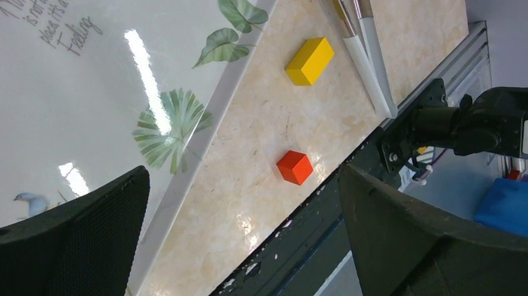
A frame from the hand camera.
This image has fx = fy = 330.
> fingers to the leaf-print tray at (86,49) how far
Around 158 millimetres
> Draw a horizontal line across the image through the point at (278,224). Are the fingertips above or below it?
Above
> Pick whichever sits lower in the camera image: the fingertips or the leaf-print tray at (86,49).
The fingertips
